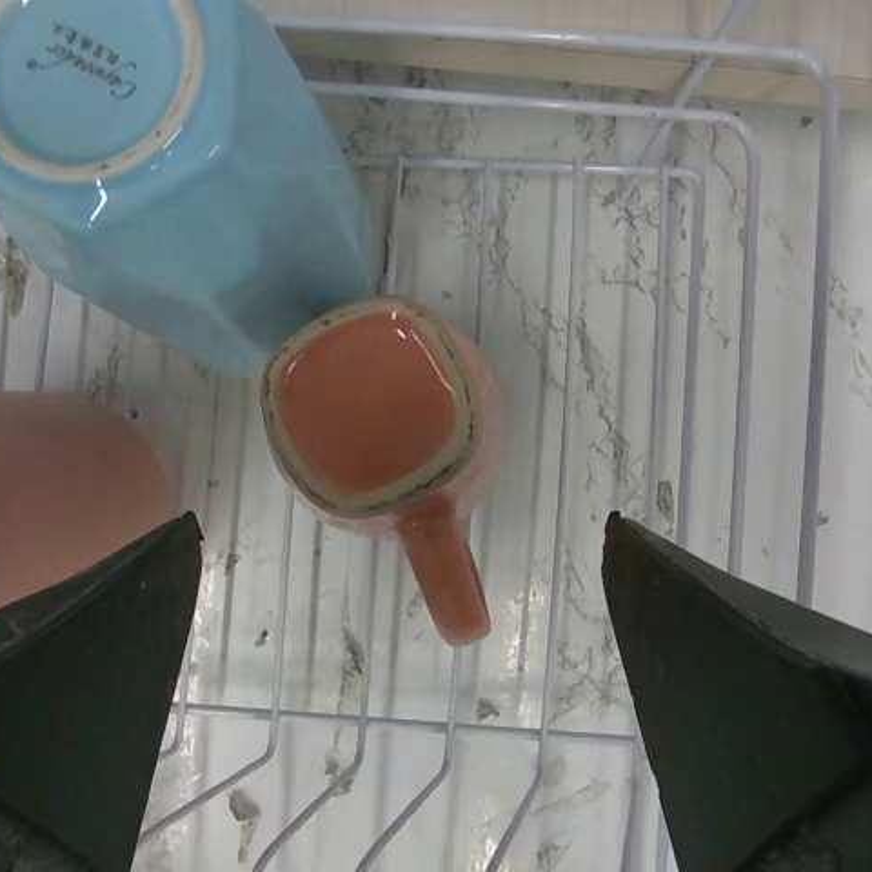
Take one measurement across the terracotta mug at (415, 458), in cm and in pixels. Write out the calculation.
True size: about 4.6 cm
Opposite edges: (347, 527), (494, 379)
Apparent size = sqrt((494 - 347)^2 + (527 - 379)^2) = 209 px
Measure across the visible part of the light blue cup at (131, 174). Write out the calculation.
True size: about 6.7 cm
Opposite edges: (28, 250), (290, 60)
Apparent size = sqrt((290 - 28)^2 + (250 - 60)^2) = 324 px
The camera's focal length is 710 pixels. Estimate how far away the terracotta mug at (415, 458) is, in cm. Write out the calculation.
Distance from the camera = focal length * true size / apparent size = 710 * 4.6 / 209 = 15.6 cm
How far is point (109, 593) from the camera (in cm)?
10.5
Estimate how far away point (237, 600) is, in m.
0.26
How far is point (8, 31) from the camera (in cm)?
13.4
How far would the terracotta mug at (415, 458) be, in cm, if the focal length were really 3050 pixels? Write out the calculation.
Distance from the camera = focal length * true size / apparent size = 3050 * 4.6 / 209 = 67.1 cm
